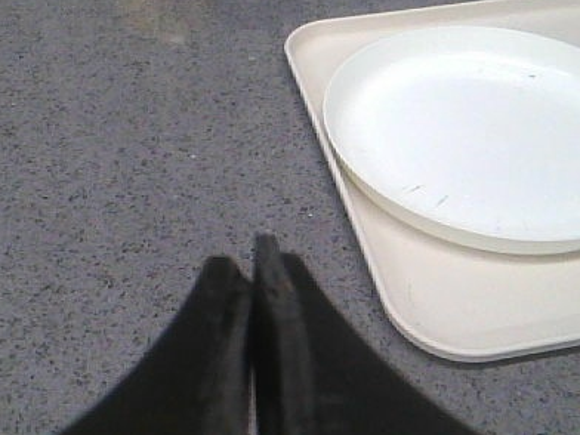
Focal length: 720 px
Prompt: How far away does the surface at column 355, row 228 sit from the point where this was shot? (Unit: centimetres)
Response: about 35.1 cm

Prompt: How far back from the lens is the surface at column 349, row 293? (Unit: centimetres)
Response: about 33.9 cm

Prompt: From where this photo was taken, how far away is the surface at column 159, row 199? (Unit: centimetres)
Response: about 38.0 cm

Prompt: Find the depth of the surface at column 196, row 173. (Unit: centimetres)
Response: about 39.5 cm

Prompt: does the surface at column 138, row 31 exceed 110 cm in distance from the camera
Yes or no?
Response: no

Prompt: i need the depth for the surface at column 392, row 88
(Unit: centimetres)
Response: about 44.7 cm

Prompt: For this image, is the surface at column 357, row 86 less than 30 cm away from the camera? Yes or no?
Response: no

